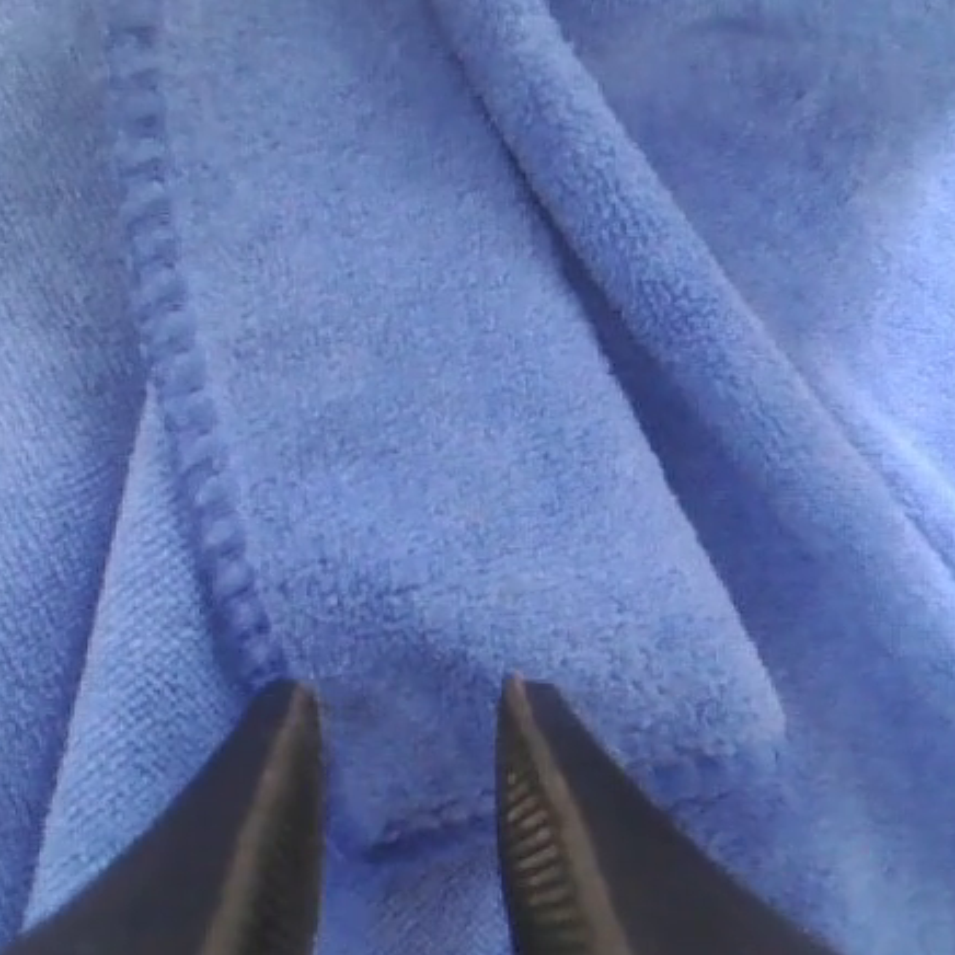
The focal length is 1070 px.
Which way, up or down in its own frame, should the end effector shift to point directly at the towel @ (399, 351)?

Up.

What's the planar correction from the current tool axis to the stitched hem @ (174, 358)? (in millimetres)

Left by 27 millimetres, then up by 40 millimetres.

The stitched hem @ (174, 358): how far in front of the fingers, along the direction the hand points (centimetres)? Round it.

2 centimetres.

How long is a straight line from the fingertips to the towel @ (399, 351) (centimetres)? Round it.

5 centimetres.

